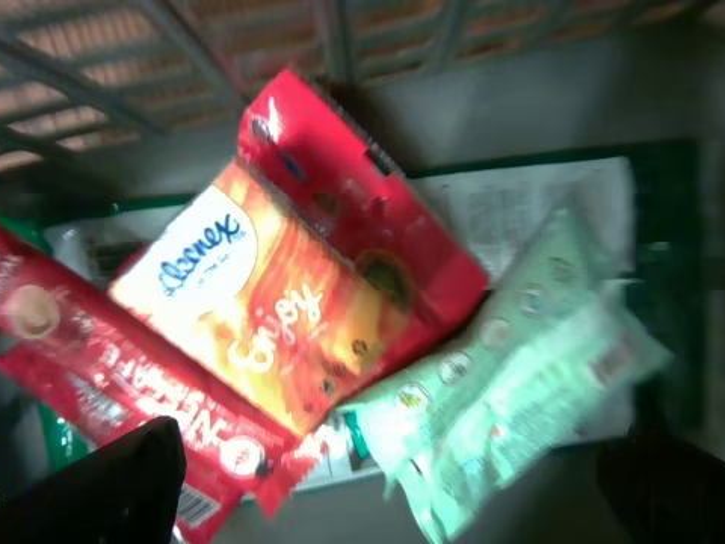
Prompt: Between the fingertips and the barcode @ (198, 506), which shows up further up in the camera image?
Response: the fingertips

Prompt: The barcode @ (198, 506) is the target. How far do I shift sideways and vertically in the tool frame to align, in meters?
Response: left by 0.077 / down by 0.093

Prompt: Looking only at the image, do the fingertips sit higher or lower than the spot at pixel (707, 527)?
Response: higher

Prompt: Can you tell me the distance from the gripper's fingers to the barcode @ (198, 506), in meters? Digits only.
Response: 0.135

